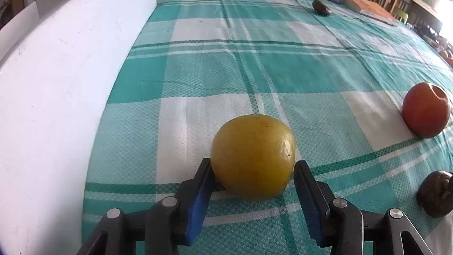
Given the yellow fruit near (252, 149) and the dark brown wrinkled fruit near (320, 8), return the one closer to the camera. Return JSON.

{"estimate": "yellow fruit"}

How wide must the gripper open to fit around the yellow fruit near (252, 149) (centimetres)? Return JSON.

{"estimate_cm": 4.3}

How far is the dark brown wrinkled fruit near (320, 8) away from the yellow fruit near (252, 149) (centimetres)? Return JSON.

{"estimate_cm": 38.9}

